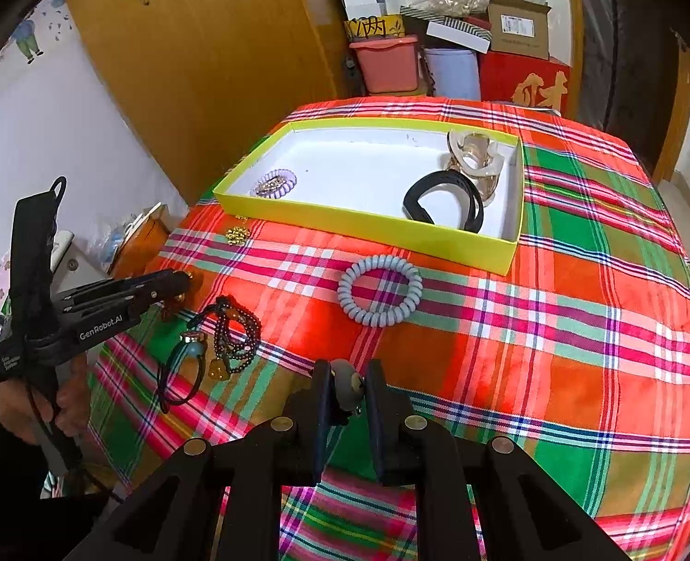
Q1. Determine the distance from the spot at pixel (143, 161) to the spot at pixel (106, 256).
a: 0.86 metres b: 0.47 metres
A1. b

Q2. Which of the spot at pixel (106, 256) and the spot at pixel (578, 215) is the camera farther from?
a: the spot at pixel (578, 215) b: the spot at pixel (106, 256)
A2. b

Q3. distance camera the spot at pixel (143, 161)
a: 3.09 metres b: 1.65 metres c: 0.47 metres d: 0.88 metres
A3. d

Q4. What's the camera depth reading for the spot at pixel (477, 212)?
a: 0.94 metres b: 0.18 metres c: 0.54 metres d: 0.31 metres
A4. b

Q5. Find the distance between the spot at pixel (499, 209) and the spot at pixel (477, 212).
a: 0.10 metres b: 0.21 metres c: 0.02 metres d: 0.05 metres
A5. d

Q6. Which has the larger distance to the camera, the spot at pixel (117, 245) or the spot at pixel (499, 209)?
a: the spot at pixel (499, 209) b: the spot at pixel (117, 245)
A6. b

Q7. So how far away from us is the spot at pixel (289, 287) in this picture?
a: 0.21 metres b: 0.45 metres
A7. a

Q8. Tell me how far it is between the spot at pixel (289, 287) and the spot at pixel (578, 215).
a: 0.11 metres b: 0.40 metres c: 0.17 metres d: 0.26 metres
A8. d

